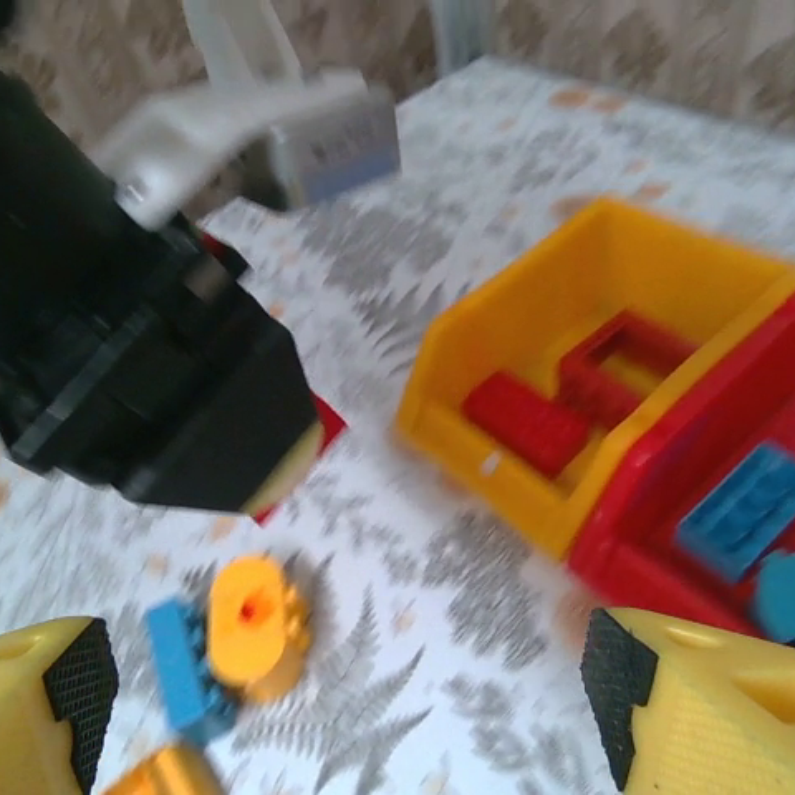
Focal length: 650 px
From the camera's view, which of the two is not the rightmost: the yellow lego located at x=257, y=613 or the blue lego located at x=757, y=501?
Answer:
the yellow lego
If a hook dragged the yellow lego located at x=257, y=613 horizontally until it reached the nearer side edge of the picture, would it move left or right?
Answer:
left
